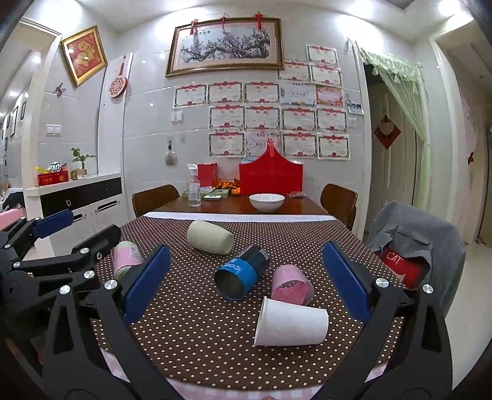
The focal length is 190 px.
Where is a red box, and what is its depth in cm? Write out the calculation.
Pixel: (271, 178)
Endpoints: (238, 167), (303, 167)
Size in pixels = 303 - 238 = 65 px
True size ≈ 41.5 cm
Depth = focal length * true size / size in pixels = 190 * 41.5 / 65 = 121.3 cm
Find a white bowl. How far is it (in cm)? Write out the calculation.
Pixel: (266, 202)
Endpoints: (250, 203), (283, 203)
Size in pixels = 283 - 250 = 33 px
True size ≈ 14.7 cm
Depth = focal length * true size / size in pixels = 190 * 14.7 / 33 = 84.6 cm
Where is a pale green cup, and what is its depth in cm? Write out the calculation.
Pixel: (211, 237)
Endpoints: (187, 230), (233, 245)
Size in pixels = sqrt((233 - 187)^2 + (245 - 230)^2) = 48 px
True size ≈ 12.2 cm
Depth = focal length * true size / size in pixels = 190 * 12.2 / 48 = 48.3 cm
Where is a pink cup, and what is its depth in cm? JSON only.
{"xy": [292, 285], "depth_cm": 27.1}
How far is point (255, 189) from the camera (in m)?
1.229
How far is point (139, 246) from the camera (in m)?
0.475
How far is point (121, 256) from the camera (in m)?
0.298
